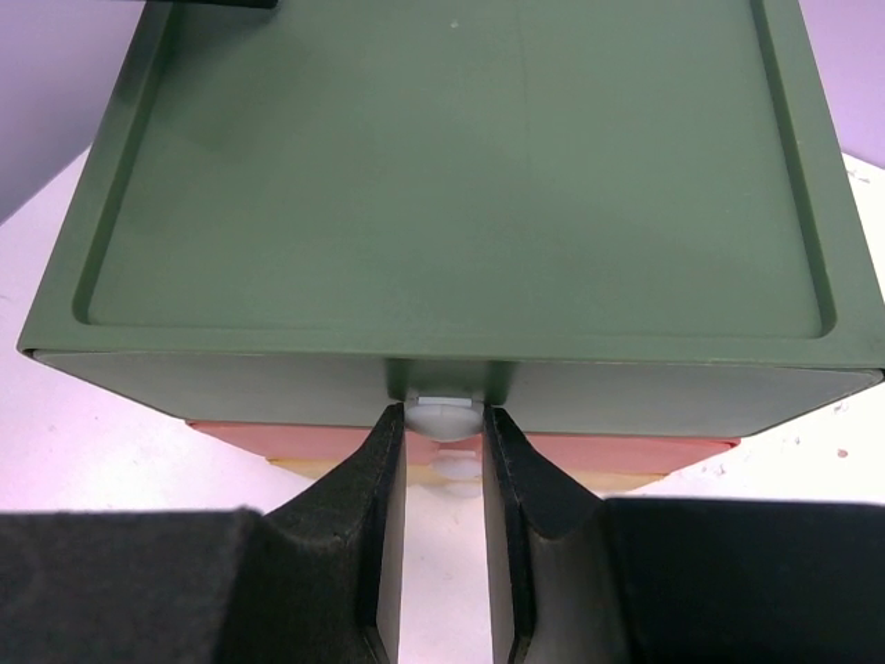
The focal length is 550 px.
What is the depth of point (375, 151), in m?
0.132
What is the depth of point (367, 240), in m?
0.123
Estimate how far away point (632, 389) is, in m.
0.124
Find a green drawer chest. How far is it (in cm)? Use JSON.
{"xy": [573, 213], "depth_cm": 12.3}
